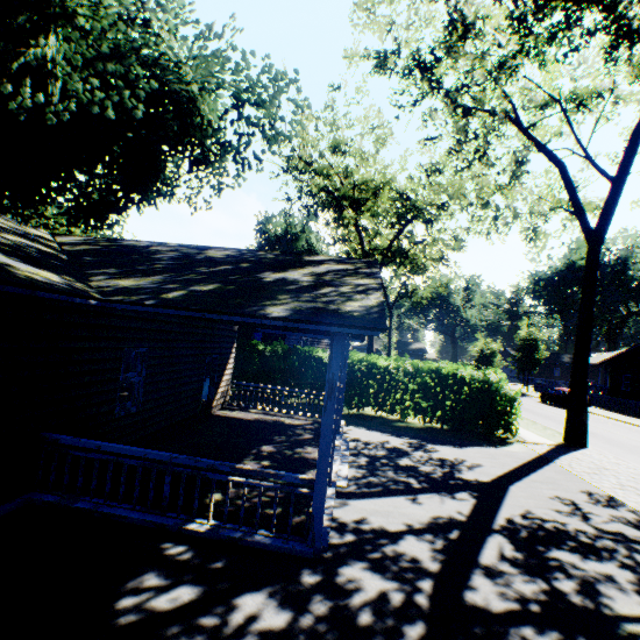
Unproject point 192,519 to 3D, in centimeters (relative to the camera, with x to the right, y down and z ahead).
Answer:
(-206, 322, 588)

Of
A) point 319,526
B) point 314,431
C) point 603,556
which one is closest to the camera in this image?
point 319,526

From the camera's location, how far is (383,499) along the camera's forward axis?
8285mm

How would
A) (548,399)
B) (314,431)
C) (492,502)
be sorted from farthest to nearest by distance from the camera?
(548,399), (314,431), (492,502)

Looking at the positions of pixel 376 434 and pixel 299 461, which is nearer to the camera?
pixel 299 461

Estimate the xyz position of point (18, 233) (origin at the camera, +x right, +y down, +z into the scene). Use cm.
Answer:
(-690, -197, 821)

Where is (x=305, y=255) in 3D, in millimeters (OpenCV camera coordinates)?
(-451, -1895, 11005)

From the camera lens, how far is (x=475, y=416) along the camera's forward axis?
16289 mm

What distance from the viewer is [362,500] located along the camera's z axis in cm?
807

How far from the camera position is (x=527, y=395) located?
43.0m

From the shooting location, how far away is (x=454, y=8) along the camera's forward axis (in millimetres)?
14427

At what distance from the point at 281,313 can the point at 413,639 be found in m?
4.30

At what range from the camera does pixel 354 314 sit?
5.68 metres

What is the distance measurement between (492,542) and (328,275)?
6090 millimetres

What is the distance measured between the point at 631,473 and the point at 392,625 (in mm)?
13133

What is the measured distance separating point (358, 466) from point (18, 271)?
8.96 metres

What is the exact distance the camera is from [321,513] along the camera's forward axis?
5661mm

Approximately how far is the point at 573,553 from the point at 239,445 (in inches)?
309

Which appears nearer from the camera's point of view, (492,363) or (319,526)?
(319,526)

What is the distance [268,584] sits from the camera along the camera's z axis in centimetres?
494

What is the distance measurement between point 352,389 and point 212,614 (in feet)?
46.5

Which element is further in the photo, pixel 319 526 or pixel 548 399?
pixel 548 399

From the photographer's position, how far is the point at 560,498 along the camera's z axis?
32.3ft
